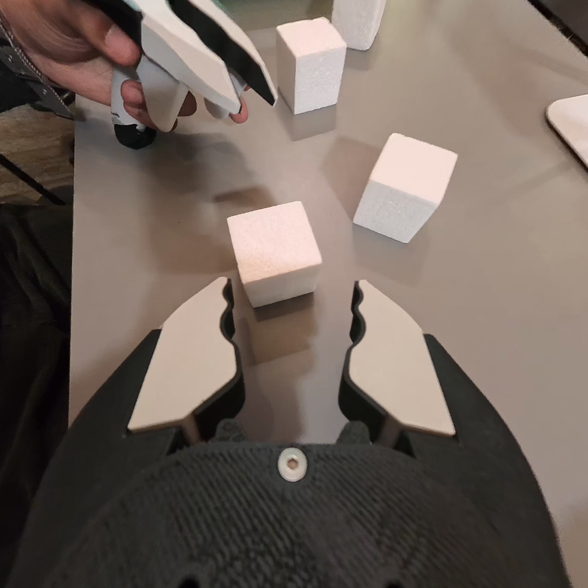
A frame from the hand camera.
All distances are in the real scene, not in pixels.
Going straight from the point at (80,27) to the point at (103,235) covers 12.8 centimetres.
Comparing the point at (80,27) with the point at (103,235), the nearer to the camera is the point at (80,27).
Seen from the camera, the point at (281,367) lies at a depth of 17.2 centimetres.
